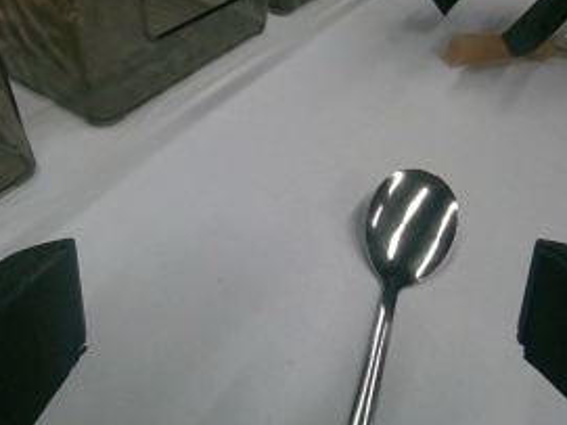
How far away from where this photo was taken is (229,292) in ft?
0.543

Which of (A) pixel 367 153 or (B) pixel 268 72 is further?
(B) pixel 268 72

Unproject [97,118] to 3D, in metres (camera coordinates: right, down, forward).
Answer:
(-0.090, -0.046, 0.216)

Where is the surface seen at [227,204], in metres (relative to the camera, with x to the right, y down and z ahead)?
(-0.025, -0.004, 0.196)

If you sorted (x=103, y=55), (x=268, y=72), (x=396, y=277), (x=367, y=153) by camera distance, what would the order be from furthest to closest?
(x=268, y=72) → (x=367, y=153) → (x=103, y=55) → (x=396, y=277)

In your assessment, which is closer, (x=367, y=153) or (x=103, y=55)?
(x=103, y=55)

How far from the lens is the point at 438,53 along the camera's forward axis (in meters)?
0.319

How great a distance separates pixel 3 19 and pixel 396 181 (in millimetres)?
196

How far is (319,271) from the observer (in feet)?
0.584

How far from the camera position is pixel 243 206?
0.197 meters

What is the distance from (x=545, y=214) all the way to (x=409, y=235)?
0.263 ft

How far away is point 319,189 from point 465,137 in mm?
99

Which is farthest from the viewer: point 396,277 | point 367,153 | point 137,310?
point 367,153

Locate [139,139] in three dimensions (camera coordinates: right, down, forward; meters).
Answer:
(-0.070, -0.036, 0.218)

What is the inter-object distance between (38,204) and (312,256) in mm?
114

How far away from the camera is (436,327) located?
0.549 feet

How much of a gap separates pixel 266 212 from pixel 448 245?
76 millimetres

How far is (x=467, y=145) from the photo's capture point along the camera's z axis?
0.818ft

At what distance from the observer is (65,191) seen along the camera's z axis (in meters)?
0.188

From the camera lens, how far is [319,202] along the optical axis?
20.4 centimetres

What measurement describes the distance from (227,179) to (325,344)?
89 mm

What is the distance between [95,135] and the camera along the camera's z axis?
0.706 ft

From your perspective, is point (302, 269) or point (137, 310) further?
point (302, 269)
